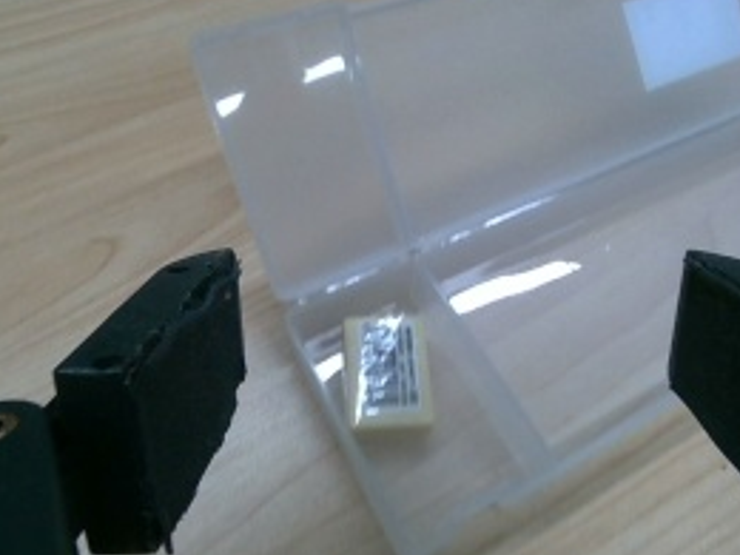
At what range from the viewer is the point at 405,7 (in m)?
0.17

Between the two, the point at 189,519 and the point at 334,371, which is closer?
the point at 189,519

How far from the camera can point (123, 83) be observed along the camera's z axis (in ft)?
0.79

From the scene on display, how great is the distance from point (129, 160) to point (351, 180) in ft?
0.31

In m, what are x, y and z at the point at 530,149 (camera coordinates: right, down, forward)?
(0.052, -0.042, 0.197)

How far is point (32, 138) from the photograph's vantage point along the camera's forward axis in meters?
0.22

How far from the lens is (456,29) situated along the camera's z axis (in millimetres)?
182

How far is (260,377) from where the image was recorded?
18.0cm

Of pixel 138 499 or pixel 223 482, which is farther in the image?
pixel 223 482

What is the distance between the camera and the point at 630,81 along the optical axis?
0.686ft

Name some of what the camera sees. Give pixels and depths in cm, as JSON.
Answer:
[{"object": "eraser", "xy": [391, 374], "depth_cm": 17.2}, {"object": "open box", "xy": [590, 169], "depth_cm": 20.7}]

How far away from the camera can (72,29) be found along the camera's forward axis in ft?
0.85

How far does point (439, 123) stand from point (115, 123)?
4.91 inches

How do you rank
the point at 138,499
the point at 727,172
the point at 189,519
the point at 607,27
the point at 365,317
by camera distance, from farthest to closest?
1. the point at 727,172
2. the point at 607,27
3. the point at 365,317
4. the point at 189,519
5. the point at 138,499

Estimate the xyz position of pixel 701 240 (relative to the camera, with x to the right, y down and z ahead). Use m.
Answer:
(0.119, -0.013, 0.215)

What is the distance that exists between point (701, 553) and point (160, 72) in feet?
0.81

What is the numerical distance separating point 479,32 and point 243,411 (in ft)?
0.43

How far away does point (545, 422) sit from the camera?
0.580 ft
